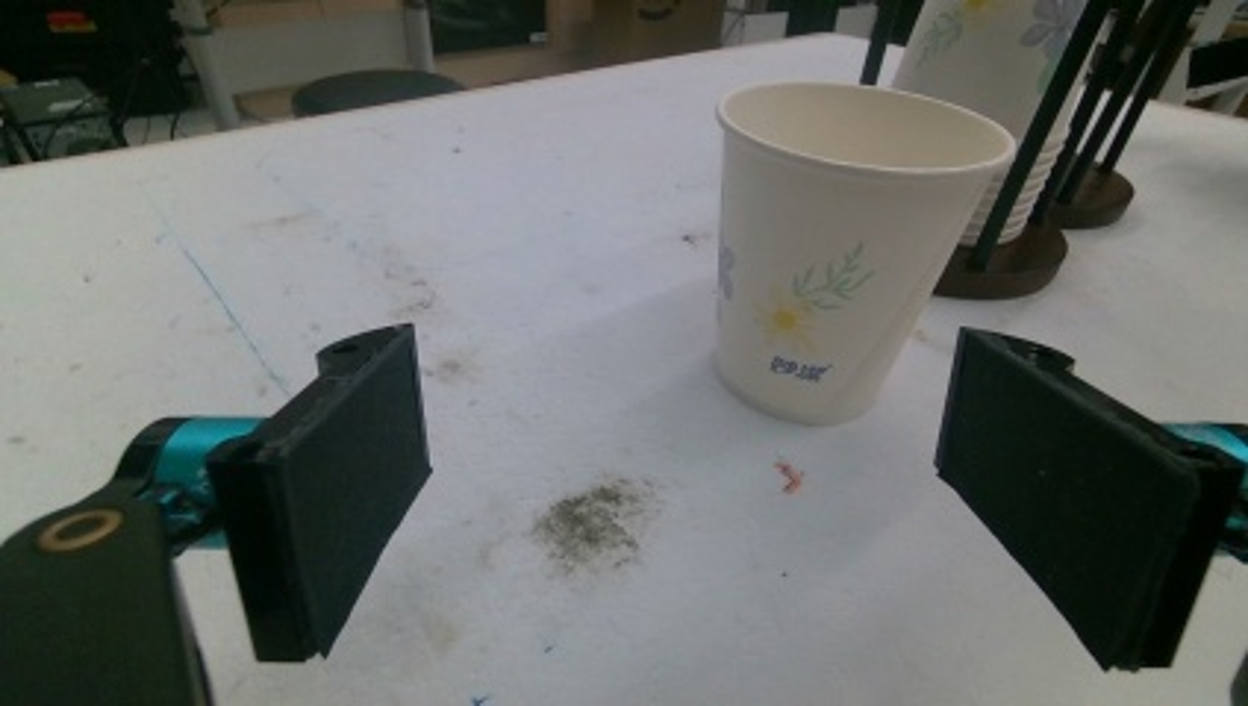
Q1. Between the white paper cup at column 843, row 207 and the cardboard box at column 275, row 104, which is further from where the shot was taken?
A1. The cardboard box, by depth.

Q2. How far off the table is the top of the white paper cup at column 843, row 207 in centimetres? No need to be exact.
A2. It reaches 8 cm.

